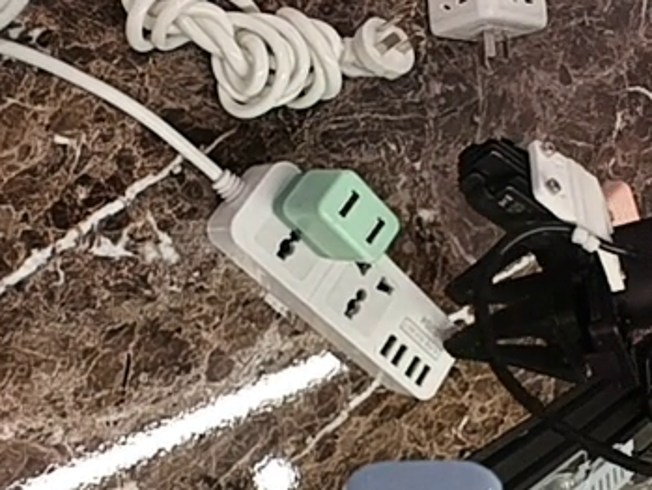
Guess how far the spot at pixel [228, 210] is from the lens. Answer in millimeters.
=> 307 mm
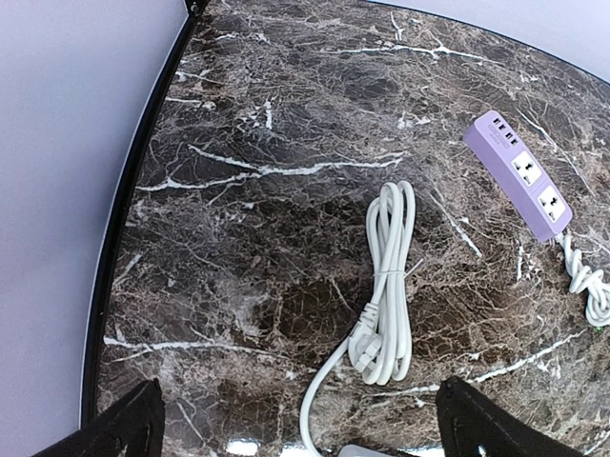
Guess how far the spot at pixel [573, 168] is from the lens. Answer in millimeters.
=> 336 mm
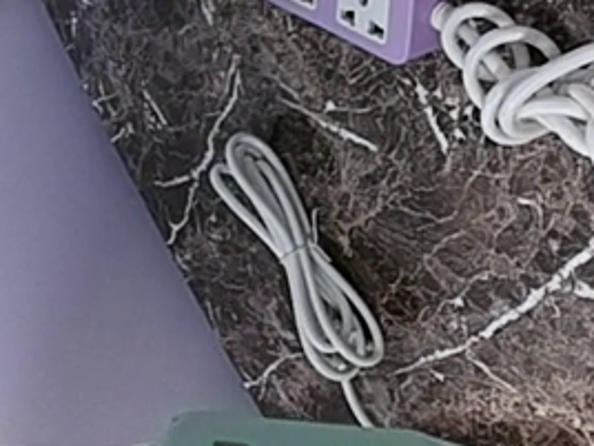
Guess how far the spot at pixel [424, 169] is from the lens. Answer in millimeters.
=> 415 mm
